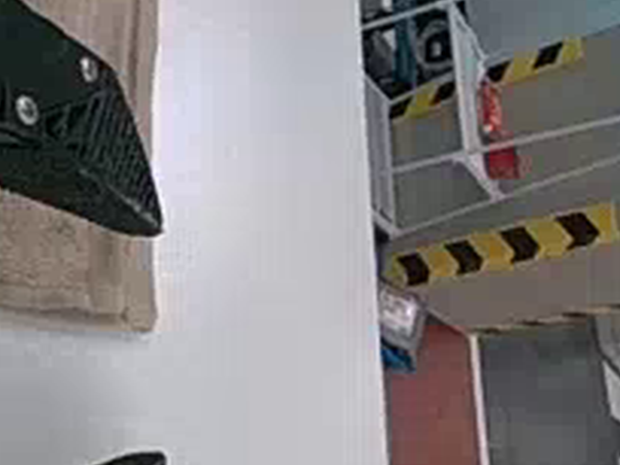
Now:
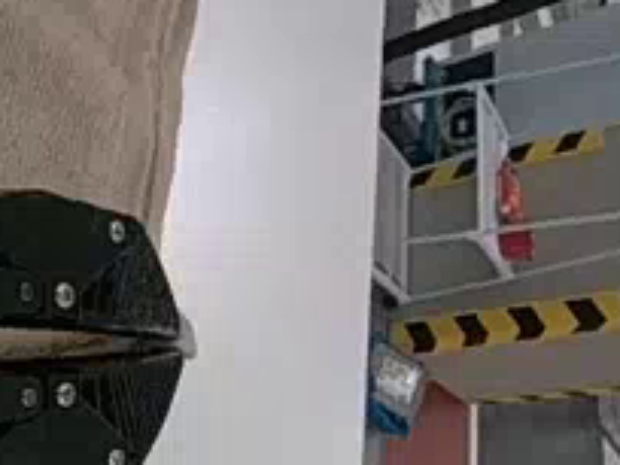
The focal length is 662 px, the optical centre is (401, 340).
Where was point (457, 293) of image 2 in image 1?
[446, 220]
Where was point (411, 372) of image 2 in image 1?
[408, 304]
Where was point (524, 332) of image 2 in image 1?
[518, 254]
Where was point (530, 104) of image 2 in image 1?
[504, 19]
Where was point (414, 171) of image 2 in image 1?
[392, 102]
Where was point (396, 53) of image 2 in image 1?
out of view
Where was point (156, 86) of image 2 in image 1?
out of view
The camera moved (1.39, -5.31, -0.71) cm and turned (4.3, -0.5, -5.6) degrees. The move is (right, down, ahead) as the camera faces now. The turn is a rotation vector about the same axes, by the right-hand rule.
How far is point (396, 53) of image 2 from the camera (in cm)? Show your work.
Same point in image 1: out of view, so can't triangulate
Depth ≈ 216.1 cm
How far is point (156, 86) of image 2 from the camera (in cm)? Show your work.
Same point in image 1: out of view, so can't triangulate
Depth ≈ 28.5 cm
